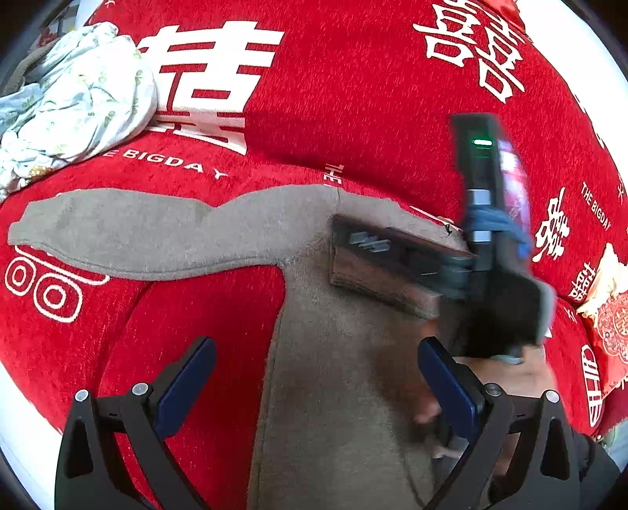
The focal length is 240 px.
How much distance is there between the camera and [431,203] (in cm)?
41.4

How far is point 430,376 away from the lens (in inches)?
3.56

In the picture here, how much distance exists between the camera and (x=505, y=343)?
0.237 ft

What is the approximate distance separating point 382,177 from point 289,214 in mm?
215

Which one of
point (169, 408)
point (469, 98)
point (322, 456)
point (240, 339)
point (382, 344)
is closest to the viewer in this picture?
point (169, 408)

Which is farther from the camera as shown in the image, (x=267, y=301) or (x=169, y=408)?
(x=267, y=301)

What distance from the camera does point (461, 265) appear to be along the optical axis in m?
0.088

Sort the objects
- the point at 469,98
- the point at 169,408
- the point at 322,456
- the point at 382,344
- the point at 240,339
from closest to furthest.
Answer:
the point at 169,408
the point at 322,456
the point at 240,339
the point at 382,344
the point at 469,98

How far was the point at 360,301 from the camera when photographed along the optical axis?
21.7cm

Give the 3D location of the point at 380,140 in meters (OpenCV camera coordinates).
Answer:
(0.103, -0.206, 0.342)

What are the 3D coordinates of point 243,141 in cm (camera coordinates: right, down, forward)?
(-14.2, -24.6, 40.8)

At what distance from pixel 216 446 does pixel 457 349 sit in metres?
0.158

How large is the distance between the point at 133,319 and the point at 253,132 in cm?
36.1

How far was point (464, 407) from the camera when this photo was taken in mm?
61

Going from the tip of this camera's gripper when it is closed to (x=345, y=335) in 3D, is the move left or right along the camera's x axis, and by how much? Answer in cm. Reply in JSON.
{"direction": "right", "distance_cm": 2.4}

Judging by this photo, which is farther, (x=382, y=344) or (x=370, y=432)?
(x=382, y=344)

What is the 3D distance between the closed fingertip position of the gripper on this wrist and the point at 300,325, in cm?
5.5

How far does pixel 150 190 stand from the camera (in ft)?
0.828

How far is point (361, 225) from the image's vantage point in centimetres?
12.8

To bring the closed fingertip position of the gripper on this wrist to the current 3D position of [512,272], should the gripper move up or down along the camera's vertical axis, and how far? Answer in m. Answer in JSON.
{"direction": "up", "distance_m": 0.033}

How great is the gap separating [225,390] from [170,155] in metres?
0.370

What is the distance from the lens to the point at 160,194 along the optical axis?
258 mm

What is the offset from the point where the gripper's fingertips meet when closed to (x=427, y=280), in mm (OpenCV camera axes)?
(47, -30, -35)

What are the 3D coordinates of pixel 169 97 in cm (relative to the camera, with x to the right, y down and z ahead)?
(-28.6, -33.2, 31.9)

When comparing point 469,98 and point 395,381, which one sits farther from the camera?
point 469,98

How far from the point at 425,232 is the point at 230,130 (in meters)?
0.393

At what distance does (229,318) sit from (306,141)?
1.034 ft
